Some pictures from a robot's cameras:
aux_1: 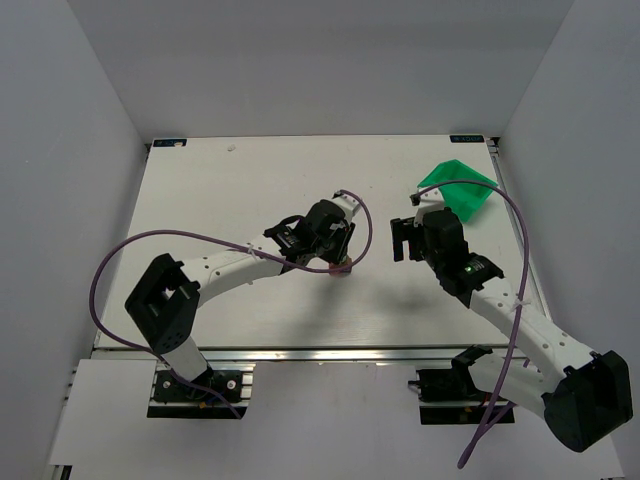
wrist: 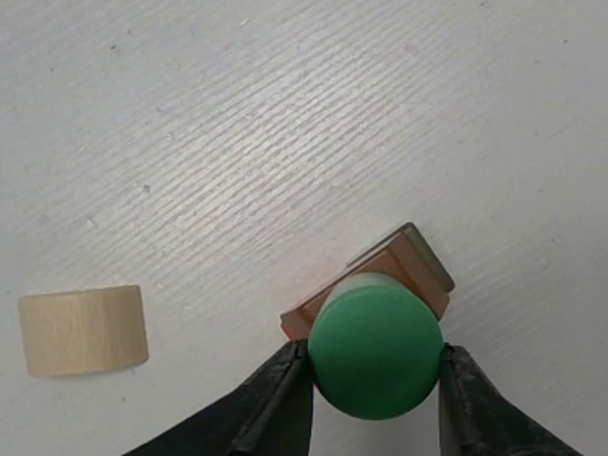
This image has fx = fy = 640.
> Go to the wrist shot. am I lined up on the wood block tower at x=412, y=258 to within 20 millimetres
no
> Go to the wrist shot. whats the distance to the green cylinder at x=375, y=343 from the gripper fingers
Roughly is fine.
14 millimetres
